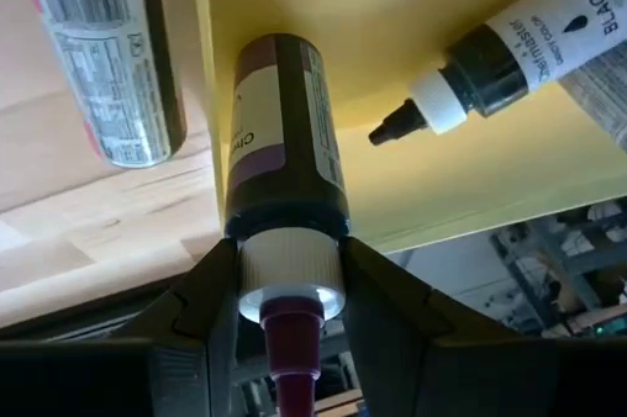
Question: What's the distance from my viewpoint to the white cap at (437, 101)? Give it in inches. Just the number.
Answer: 5.7

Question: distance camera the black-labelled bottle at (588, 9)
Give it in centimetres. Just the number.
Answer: 13.5

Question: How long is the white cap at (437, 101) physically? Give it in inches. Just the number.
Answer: 0.9

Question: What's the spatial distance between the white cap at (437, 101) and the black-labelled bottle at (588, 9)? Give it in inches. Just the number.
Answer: 2.2

